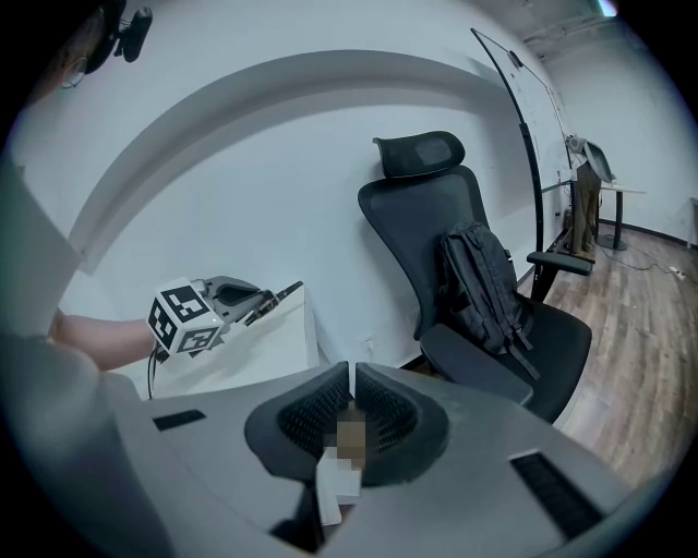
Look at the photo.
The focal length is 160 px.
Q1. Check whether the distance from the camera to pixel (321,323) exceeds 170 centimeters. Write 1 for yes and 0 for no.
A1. 0

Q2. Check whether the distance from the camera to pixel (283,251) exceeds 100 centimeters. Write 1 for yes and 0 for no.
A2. 0

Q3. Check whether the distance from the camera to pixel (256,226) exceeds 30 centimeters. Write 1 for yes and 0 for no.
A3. 1

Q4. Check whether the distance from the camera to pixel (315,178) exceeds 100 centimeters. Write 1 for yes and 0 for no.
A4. 0

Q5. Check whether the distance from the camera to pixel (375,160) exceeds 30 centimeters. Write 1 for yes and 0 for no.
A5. 1

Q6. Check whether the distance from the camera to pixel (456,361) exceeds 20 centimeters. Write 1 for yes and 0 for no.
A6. 1

